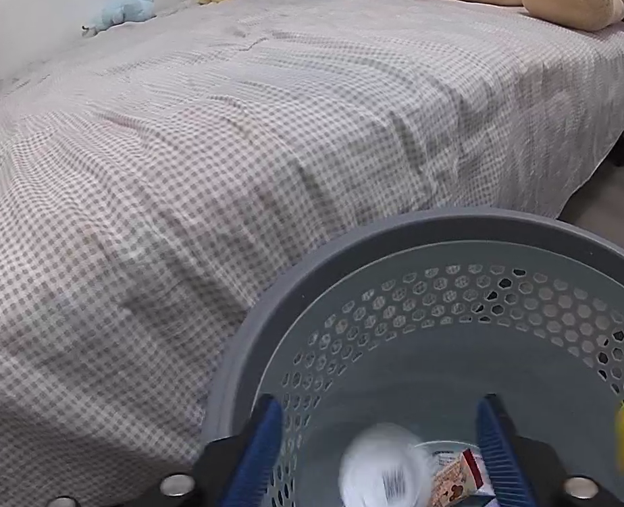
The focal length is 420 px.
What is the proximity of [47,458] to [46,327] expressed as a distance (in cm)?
8.8

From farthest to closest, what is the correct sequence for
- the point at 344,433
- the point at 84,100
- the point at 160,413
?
the point at 84,100
the point at 344,433
the point at 160,413

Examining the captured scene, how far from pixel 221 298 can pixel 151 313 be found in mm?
46

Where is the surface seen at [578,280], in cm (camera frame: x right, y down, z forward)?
(16.1, 1.2, 21.6)

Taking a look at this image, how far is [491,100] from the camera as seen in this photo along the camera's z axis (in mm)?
386

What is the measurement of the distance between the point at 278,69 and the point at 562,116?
447 millimetres

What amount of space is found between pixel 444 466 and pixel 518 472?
27.1cm

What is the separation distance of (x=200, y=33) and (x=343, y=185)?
482 mm

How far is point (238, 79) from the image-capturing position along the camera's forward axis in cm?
34.2

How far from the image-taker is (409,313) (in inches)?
10.41

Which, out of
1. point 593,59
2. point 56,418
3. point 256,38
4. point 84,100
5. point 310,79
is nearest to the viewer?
point 56,418

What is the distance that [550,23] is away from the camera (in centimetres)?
68.5

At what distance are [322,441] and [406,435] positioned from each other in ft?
0.322

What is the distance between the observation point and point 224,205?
24.8 cm

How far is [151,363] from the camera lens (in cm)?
22.9

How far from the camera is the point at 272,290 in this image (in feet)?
0.659

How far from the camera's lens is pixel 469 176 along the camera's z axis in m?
0.401

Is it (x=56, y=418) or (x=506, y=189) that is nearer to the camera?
(x=56, y=418)

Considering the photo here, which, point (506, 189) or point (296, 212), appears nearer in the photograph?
point (296, 212)

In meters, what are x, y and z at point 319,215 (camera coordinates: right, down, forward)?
(0.005, -0.027, 0.291)

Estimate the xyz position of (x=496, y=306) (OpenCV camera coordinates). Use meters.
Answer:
(0.123, 0.034, 0.258)

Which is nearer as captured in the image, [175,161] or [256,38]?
[175,161]

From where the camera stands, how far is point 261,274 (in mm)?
272
